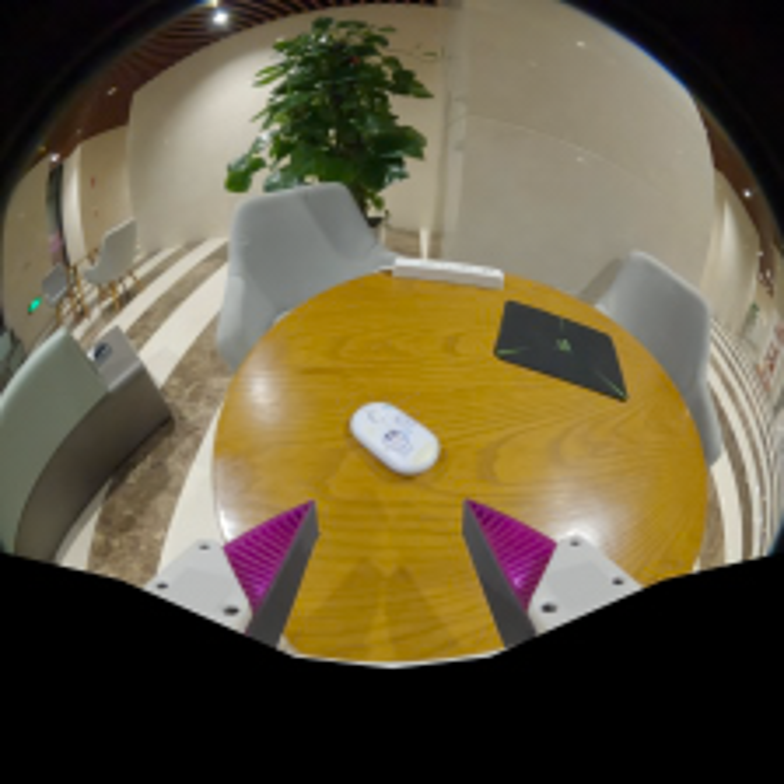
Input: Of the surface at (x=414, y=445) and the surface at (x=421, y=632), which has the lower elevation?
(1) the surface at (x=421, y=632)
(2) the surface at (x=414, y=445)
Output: 1
